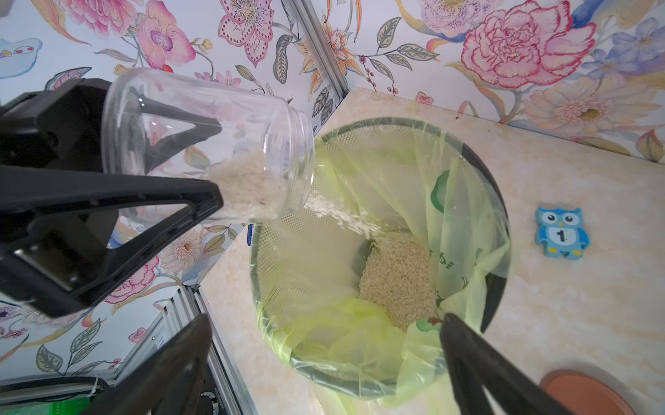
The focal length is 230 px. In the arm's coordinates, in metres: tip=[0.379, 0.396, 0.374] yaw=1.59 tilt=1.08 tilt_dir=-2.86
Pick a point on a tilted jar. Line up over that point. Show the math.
Tilted jar: pixel (201, 143)
Where the gripper would land: (421, 350)
Offset right in the image ≈ -0.047 m
Offset up in the image ≈ 0.075 m
Image right, in the arm's axes = (cos(yaw), sin(yaw)) = (cos(1.59), sin(1.59)) = (-0.019, 1.000)
Image up, in the arm's axes = (-sin(yaw), cos(yaw)) = (-1.000, -0.019)
Move = offset right × image right + offset up × image up = -0.047 × (-0.019, 1.000) + 0.075 × (-1.000, -0.019) = (-0.074, -0.048) m
Goal = tip + move = (0.379, 0.396) + (-0.074, -0.048) = (0.305, 0.348) m
Distance to move = √((-0.074)² + (-0.048)²) = 0.088 m
Lined up before moving (within 0.02 m)? 0.088 ≥ 0.02, so no
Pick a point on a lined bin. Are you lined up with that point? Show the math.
Lined bin: pixel (476, 164)
Where the gripper would land: (421, 350)
Offset right in the image ≈ 0.091 m
Offset up in the image ≈ 0.112 m
Image right, in the arm's axes = (cos(yaw), sin(yaw)) = (cos(1.59), sin(1.59)) = (-0.019, 1.000)
Image up, in the arm's axes = (-sin(yaw), cos(yaw)) = (-1.000, -0.019)
Move = offset right × image right + offset up × image up = 0.091 × (-0.019, 1.000) + 0.112 × (-1.000, -0.019) = (-0.114, 0.089) m
Goal = tip + move = (0.379, 0.396) + (-0.114, 0.089) = (0.265, 0.485) m
Distance to move = √((-0.114)² + 0.089²) = 0.145 m
Lined up (within 0.02 m)? 0.145 ≥ 0.02, so no
